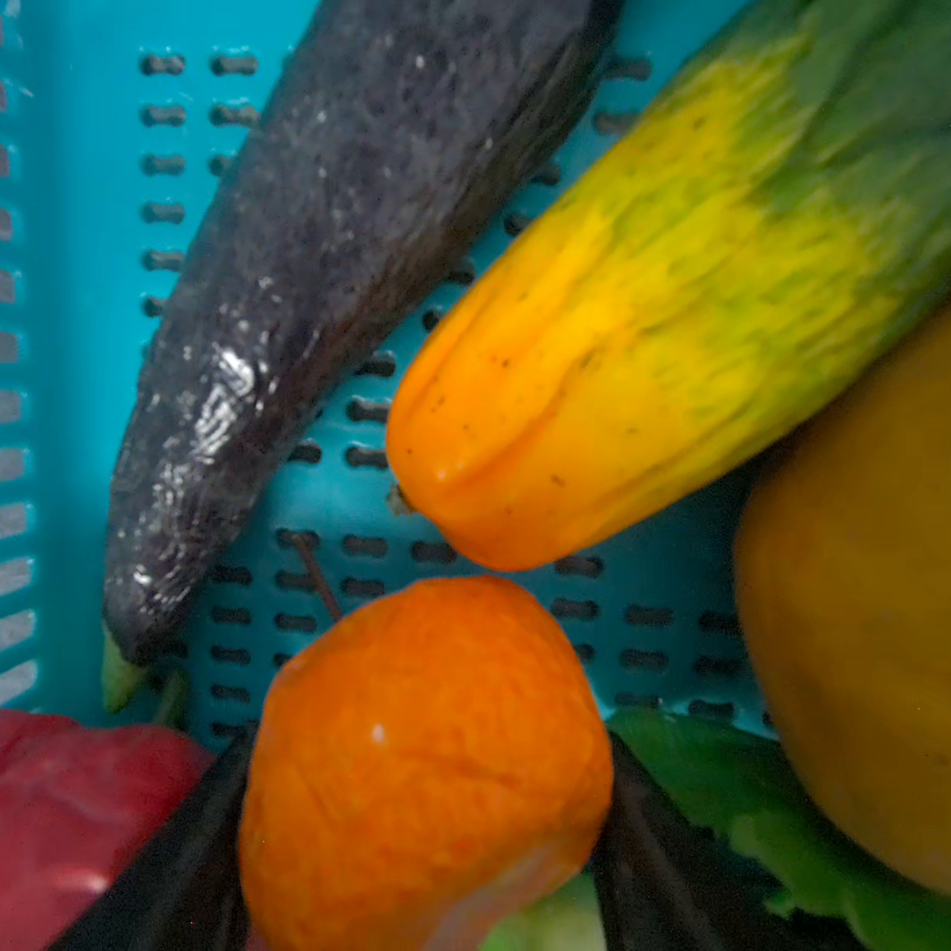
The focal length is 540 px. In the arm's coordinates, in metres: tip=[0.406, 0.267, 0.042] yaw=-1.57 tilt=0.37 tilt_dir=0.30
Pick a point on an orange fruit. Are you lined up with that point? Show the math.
Orange fruit: at (421, 675)
Going straight down, the gripper lands at: (418, 763)
Gap right in the image ≈ 0.003 m
Gap up in the image ≈ 0.027 m
Image right, in the arm's axes = (cos(yaw), sin(yaw)) = (cos(-1.57), sin(-1.57)) = (0.001, -1.000)
Image up, in the arm's axes = (-sin(yaw), cos(yaw)) = (1.000, 0.001)
Move = gap right · image right + gap up · image up = 0.003 · (0.001, -1.000) + 0.027 · (1.000, 0.001) = (0.027, -0.003) m
New position = tip + move = (0.406, 0.267) + (0.027, -0.003) = (0.433, 0.264) m
Distance to move = √(0.027² + (-0.003)²) = 0.027 m
Lined up (within 0.02 m)? 0.027 ≥ 0.02, so no
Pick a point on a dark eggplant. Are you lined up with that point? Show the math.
Dark eggplant: at (313, 288)
Going straight down, the gripper lands at: (418, 763)
Gap right in the image ≈ -0.015 m
Gap up in the image ≈ 0.075 m
Image right, in the arm's axes = (cos(yaw), sin(yaw)) = (cos(-1.57), sin(-1.57)) = (0.001, -1.000)
Image up, in the arm's axes = (-sin(yaw), cos(yaw)) = (1.000, 0.001)
Move = gap right · image right + gap up · image up = -0.015 · (0.001, -1.000) + 0.075 · (1.000, 0.001) = (0.075, 0.015) m
New position = tip + move = (0.406, 0.267) + (0.075, 0.015) = (0.481, 0.282) m
Distance to move = √(0.075² + 0.015²) = 0.076 m
Lined up (within 0.02 m)? 0.076 ≥ 0.02, so no
